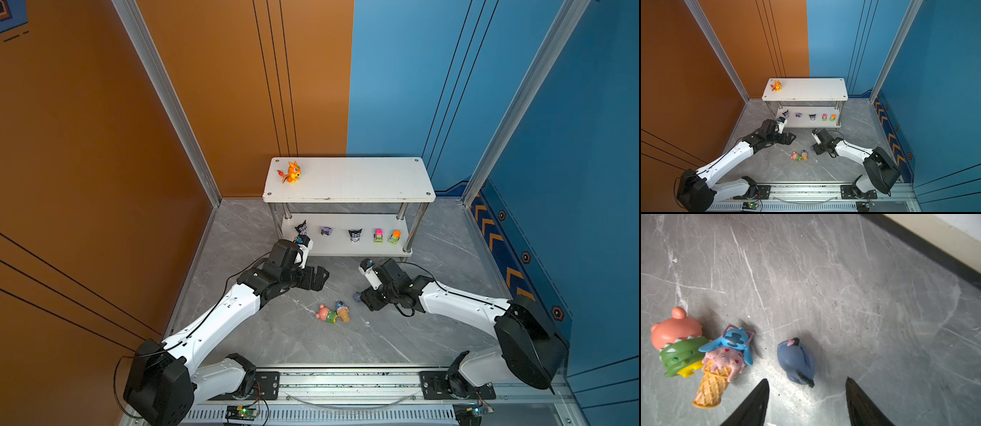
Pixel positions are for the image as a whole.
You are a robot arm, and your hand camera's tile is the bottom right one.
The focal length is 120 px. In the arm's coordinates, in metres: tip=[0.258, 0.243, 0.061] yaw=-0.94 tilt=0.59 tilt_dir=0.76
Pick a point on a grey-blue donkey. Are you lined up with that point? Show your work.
Grey-blue donkey: at (797, 360)
Going straight down, the gripper lands at: (807, 375)
Offset right in the image ≈ -0.010 m
Offset up in the image ≈ 0.012 m
Image right, in the arm's axes = (cos(yaw), sin(yaw)) = (cos(-0.94), sin(-0.94)) = (0.590, -0.808)
Image up, in the arm's axes = (-sin(yaw), cos(yaw)) = (0.808, 0.590)
Move = offset right × image right + offset up × image up = -0.010 × (0.590, -0.808) + 0.012 × (0.808, 0.590) = (0.004, 0.015) m
Goal = tip + move = (0.258, 0.243) + (0.004, 0.015) = (0.262, 0.258) m
Distance to move = √(0.004² + 0.015²) = 0.016 m
Lined up (within 0.02 m)? 0.016 < 0.02, so yes
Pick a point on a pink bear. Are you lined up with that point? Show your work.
Pink bear: at (676, 331)
Going straight down, the gripper lands at: (807, 375)
Offset right in the image ≈ -0.134 m
Offset up in the image ≈ 0.038 m
Image right, in the arm's axes = (cos(yaw), sin(yaw)) = (cos(-0.94), sin(-0.94)) = (0.590, -0.808)
Image up, in the arm's axes = (-sin(yaw), cos(yaw)) = (0.808, 0.590)
Move = offset right × image right + offset up × image up = -0.134 × (0.590, -0.808) + 0.038 × (0.808, 0.590) = (-0.048, 0.131) m
Goal = tip + move = (0.258, 0.243) + (-0.048, 0.131) = (0.210, 0.374) m
Distance to move = √((-0.048)² + 0.131²) = 0.140 m
Lined up (within 0.02 m)? 0.140 ≥ 0.02, so no
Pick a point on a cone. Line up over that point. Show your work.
Cone: at (727, 355)
Going straight down, the gripper lands at: (807, 375)
Offset right in the image ≈ -0.081 m
Offset up in the image ≈ 0.016 m
Image right, in the arm's axes = (cos(yaw), sin(yaw)) = (cos(-0.94), sin(-0.94)) = (0.590, -0.808)
Image up, in the arm's axes = (-sin(yaw), cos(yaw)) = (0.808, 0.590)
Move = offset right × image right + offset up × image up = -0.081 × (0.590, -0.808) + 0.016 × (0.808, 0.590) = (-0.035, 0.075) m
Goal = tip + move = (0.258, 0.243) + (-0.035, 0.075) = (0.223, 0.318) m
Distance to move = √((-0.035)² + 0.075²) = 0.083 m
Lined up before moving (within 0.02 m)? 0.083 ≥ 0.02, so no
